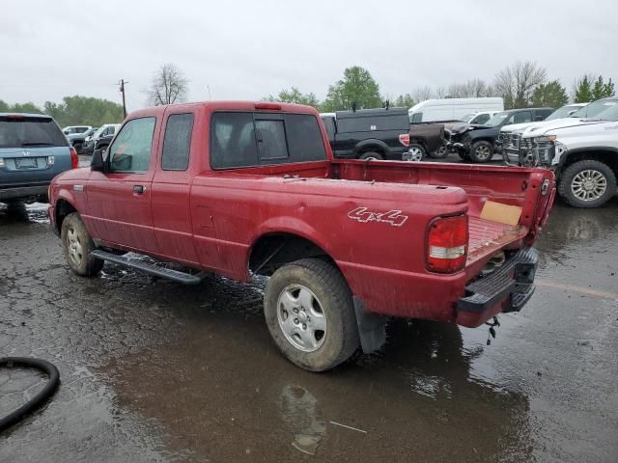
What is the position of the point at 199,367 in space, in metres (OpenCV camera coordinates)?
(-0.79, 0.98, 3.48)

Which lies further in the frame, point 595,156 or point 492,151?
point 492,151

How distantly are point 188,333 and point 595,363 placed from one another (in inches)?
122

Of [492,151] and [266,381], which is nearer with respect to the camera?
[266,381]

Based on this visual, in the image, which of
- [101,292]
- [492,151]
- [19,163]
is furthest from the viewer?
[492,151]

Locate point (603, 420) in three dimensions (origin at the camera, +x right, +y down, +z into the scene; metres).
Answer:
(1.69, 1.08, 2.78)

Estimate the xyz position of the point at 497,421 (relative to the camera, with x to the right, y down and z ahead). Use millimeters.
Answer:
(1096, 1101, 2812)

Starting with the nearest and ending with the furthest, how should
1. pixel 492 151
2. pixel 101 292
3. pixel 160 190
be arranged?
1. pixel 160 190
2. pixel 101 292
3. pixel 492 151

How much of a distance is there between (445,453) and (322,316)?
3.64ft

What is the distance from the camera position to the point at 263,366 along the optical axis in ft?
11.5

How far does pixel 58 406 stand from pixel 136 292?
2.10m

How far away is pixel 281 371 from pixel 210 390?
506 millimetres

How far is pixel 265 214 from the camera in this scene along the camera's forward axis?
11.0 ft

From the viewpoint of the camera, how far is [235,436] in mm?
2715

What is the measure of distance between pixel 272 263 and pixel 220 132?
1.17 metres

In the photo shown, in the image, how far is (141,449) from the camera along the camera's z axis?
2.62 metres

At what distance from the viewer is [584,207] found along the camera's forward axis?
8.89 m

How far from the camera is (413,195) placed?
2.70 metres

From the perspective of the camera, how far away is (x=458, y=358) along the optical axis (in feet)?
11.7

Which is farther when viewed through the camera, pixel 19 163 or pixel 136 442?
pixel 19 163

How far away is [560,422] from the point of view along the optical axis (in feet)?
9.14

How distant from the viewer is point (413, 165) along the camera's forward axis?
4.64 metres

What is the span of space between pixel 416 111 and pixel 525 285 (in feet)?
76.8
